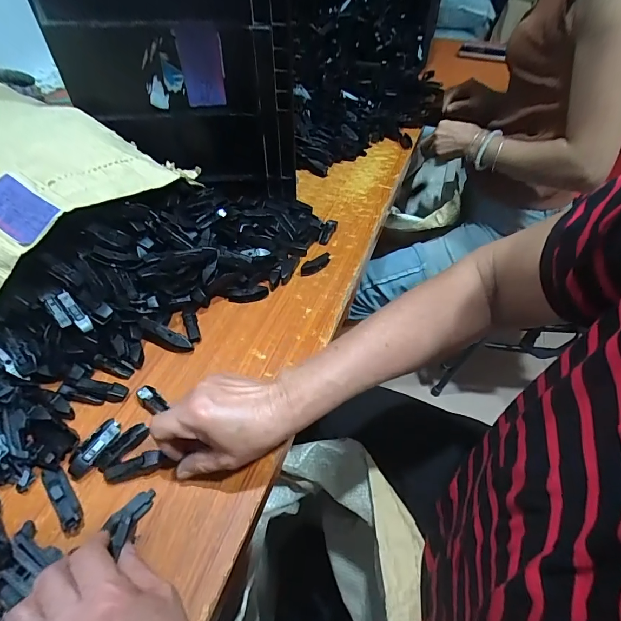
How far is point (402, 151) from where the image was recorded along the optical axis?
2.589ft

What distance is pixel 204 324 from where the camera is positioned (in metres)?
0.504

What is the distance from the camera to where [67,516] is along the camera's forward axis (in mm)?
350

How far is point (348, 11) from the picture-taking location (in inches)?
44.03

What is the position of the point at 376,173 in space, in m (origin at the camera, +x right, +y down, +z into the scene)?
(0.123, -0.254, 0.739)

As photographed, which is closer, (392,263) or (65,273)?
(65,273)

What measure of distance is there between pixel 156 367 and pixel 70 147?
11.29 inches

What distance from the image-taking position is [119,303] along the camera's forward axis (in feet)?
1.529

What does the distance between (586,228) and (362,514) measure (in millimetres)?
363

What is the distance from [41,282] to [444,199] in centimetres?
81.1

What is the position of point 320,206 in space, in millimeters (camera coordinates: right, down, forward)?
(17, -175, 669)

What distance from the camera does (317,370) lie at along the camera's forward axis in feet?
1.160

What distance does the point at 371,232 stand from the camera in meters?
0.620

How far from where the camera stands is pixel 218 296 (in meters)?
0.535

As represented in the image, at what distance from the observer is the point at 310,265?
55.3 cm

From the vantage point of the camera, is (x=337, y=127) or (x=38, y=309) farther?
(x=337, y=127)

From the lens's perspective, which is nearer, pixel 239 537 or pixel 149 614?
pixel 149 614

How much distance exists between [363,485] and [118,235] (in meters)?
0.421

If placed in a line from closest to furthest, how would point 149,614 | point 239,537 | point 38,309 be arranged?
point 149,614 → point 239,537 → point 38,309

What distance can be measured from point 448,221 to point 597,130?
288 millimetres

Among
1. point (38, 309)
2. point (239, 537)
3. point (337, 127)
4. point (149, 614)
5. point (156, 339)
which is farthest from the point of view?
point (337, 127)

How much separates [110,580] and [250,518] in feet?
0.406

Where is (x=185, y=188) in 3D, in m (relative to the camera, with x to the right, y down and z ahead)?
(-0.173, -0.168, 0.549)
